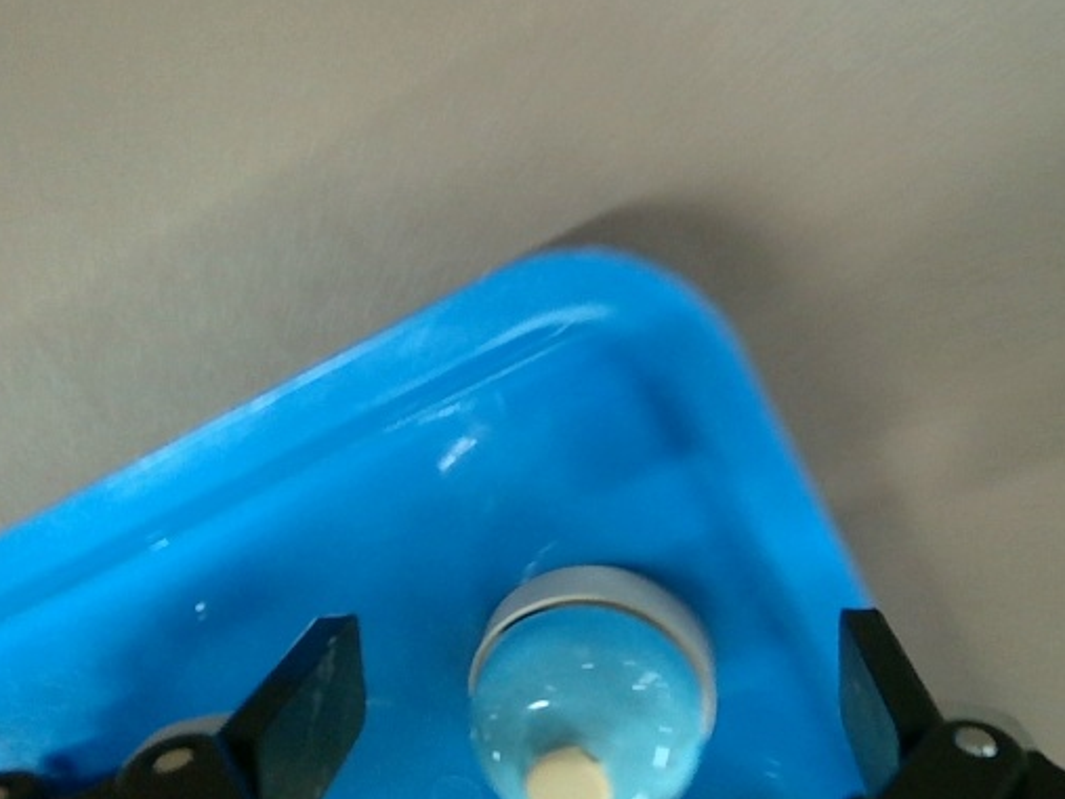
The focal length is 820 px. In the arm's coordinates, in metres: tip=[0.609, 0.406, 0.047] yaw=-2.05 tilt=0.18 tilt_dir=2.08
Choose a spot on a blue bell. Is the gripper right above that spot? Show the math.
Blue bell: at (591, 686)
Where the gripper would land: (628, 514)
Gap right in the image ≈ -0.005 m
Gap up in the image ≈ -0.026 m
Image right, in the arm's axes = (cos(yaw), sin(yaw)) = (cos(-2.05), sin(-2.05)) = (-0.461, -0.887)
Image up, in the arm's axes = (-sin(yaw), cos(yaw)) = (0.887, -0.461)
Move = gap right × image right + gap up × image up = -0.005 × (-0.461, -0.887) + (-0.026) × (0.887, -0.461) = (-0.021, 0.016) m
New position = tip + move = (0.609, 0.406) + (-0.021, 0.016) = (0.588, 0.422) m
Distance to move = √((-0.021)² + 0.016²) = 0.026 m
Lined up (within 0.02 m)? 0.026 ≥ 0.02, so no
